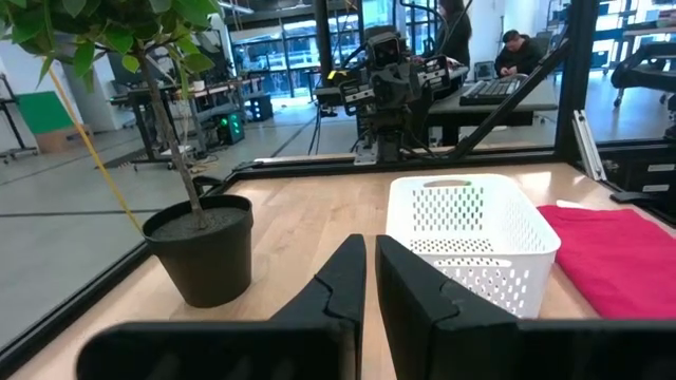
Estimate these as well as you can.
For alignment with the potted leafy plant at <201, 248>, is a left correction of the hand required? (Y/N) Y
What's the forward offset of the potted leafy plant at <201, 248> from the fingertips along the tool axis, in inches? 8.2 in or so.
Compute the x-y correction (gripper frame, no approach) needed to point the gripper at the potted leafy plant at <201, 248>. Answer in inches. The gripper should go 6.0 in left and 4.5 in down.
